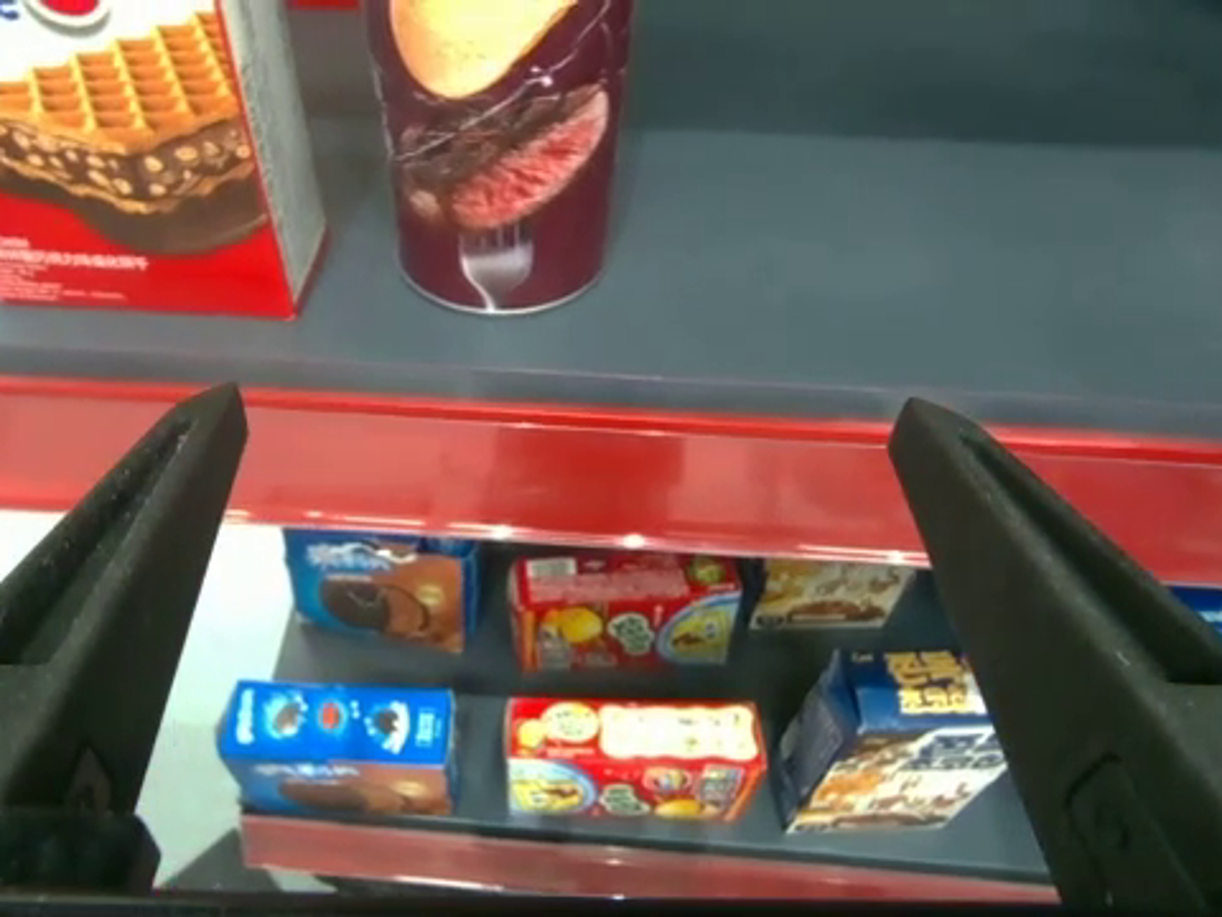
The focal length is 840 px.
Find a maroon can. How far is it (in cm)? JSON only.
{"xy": [497, 67], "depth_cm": 19.2}
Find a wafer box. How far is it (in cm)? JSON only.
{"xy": [98, 128], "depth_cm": 20.3}
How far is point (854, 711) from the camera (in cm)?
43.0
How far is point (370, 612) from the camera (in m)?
0.603
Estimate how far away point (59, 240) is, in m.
0.230
